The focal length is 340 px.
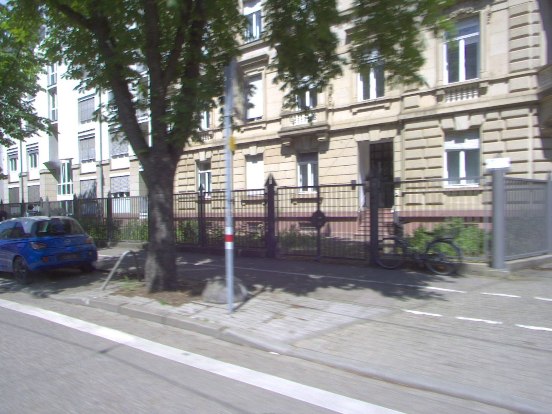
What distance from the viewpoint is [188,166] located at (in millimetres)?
19232

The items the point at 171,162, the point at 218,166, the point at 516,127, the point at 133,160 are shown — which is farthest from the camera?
the point at 133,160

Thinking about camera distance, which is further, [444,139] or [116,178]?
[116,178]

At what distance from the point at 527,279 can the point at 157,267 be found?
7.08m

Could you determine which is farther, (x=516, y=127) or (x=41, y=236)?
(x=516, y=127)

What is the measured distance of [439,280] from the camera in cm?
680

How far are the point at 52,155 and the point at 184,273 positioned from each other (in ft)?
84.2

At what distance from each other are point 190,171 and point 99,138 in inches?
371

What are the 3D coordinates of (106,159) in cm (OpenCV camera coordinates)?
(-1189, -320, 2353)

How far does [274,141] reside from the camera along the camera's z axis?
16.6 m

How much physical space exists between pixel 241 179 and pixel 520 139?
38.2 ft

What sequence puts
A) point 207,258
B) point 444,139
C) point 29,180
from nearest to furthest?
point 207,258 → point 444,139 → point 29,180

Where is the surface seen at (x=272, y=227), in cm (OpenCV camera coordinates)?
(-10, 56, 971)

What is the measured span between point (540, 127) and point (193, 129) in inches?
453

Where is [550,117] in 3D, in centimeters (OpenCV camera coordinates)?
(865, -271, 1095)

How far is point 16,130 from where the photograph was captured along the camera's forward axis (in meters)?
11.7

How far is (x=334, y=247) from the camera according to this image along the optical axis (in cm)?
1150

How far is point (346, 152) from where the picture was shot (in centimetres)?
1473

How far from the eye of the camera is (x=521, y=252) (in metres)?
7.66

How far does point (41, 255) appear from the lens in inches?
293

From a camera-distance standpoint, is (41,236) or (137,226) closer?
(41,236)

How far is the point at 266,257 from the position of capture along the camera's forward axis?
9.73 metres

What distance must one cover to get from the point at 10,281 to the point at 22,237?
1.07 m
